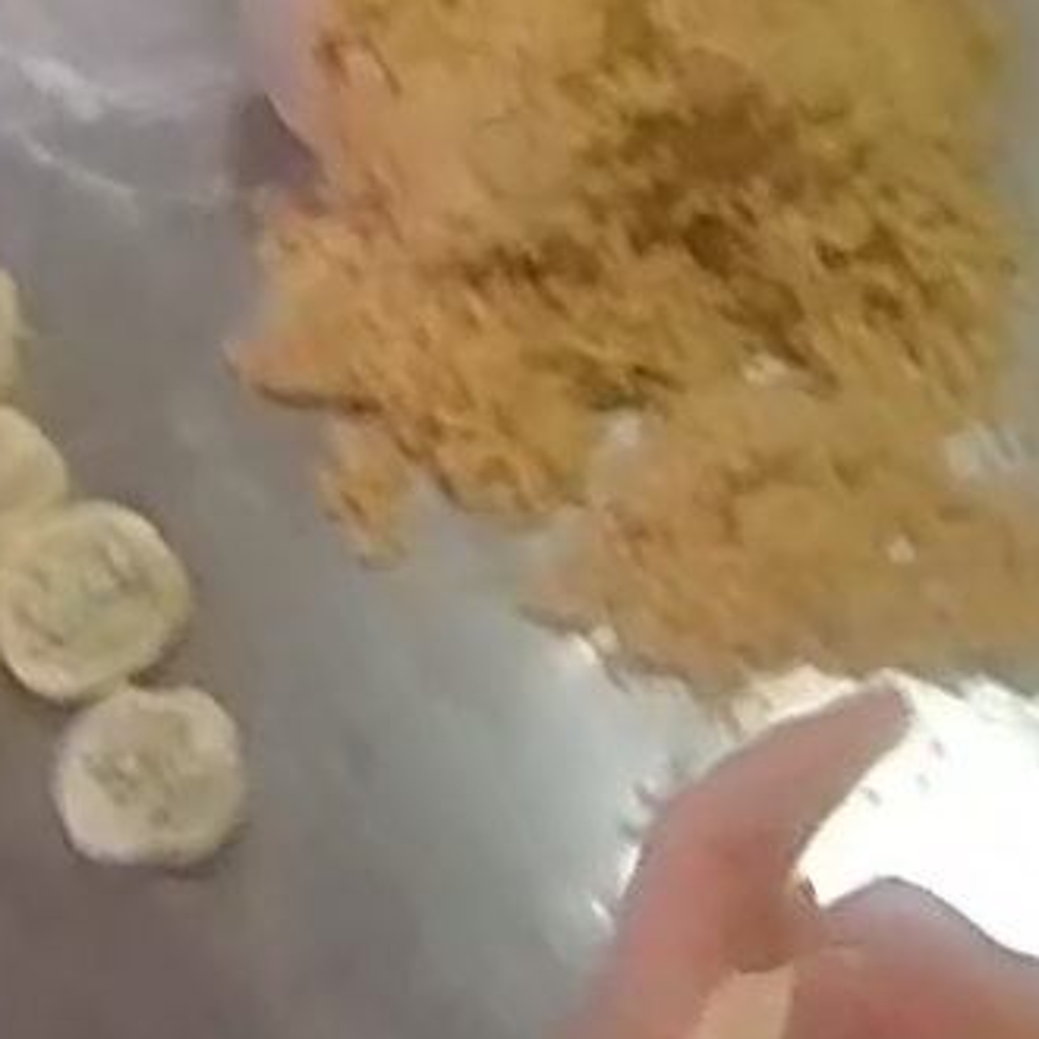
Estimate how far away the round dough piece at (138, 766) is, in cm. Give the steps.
Endpoints: (52, 781), (249, 781)
True size ≈ 5.3 cm
Apparent size = 249 - 52 = 197 px
Focal length ≈ 2040 px
Distance from the camera = focal length · true size / apparent size = 2040 · 5.3 / 197 = 54.9 cm
